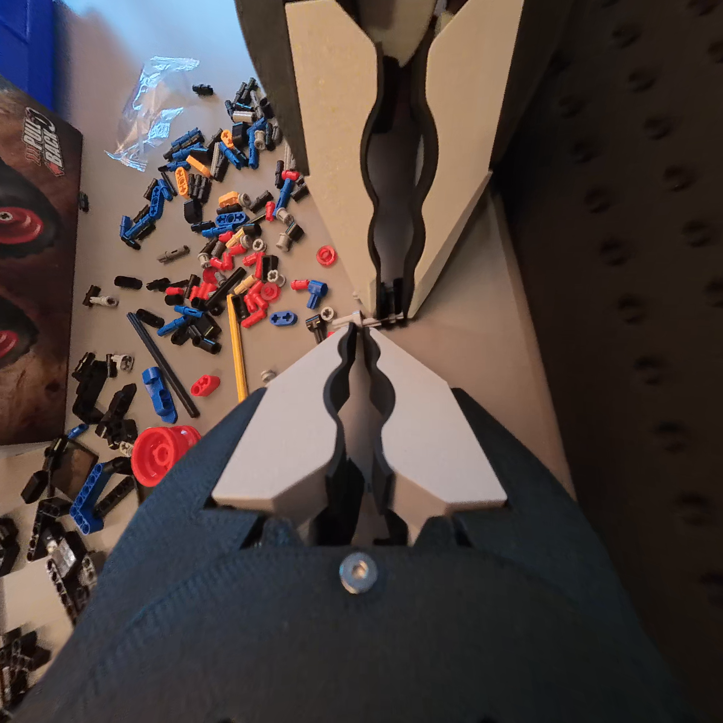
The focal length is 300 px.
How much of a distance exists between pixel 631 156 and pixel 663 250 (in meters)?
0.04

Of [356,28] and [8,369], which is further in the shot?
[8,369]

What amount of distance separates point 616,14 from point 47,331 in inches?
14.17

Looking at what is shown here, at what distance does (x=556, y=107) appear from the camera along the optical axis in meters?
0.12

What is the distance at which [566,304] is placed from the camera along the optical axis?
11.6cm

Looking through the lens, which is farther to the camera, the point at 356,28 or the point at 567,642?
the point at 356,28

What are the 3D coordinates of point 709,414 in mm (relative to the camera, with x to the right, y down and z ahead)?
(108, 17, 94)

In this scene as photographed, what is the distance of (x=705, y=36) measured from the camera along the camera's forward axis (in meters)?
0.11

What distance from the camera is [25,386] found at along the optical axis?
201 mm

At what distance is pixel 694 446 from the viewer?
9.5 centimetres

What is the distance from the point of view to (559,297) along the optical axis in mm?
117

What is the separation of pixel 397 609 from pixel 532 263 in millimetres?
130

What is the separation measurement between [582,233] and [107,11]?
45.2 cm

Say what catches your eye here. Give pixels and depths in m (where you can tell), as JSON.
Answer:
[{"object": "clear bag", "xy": [152, 113]}, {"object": "red wheel hub", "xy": [160, 453], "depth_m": 0.171}, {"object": "black connector", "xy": [389, 298], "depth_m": 0.150}, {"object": "yellow axle", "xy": [237, 348], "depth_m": 0.175}, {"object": "small light grey pin", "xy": [354, 321]}, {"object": "printed box", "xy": [31, 273], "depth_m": 0.214}]

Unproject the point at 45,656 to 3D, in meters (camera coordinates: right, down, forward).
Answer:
(-0.197, 0.184, 0.190)

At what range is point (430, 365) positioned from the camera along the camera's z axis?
143 mm

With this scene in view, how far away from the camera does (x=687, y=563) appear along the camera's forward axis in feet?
0.30

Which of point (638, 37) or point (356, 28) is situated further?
point (638, 37)
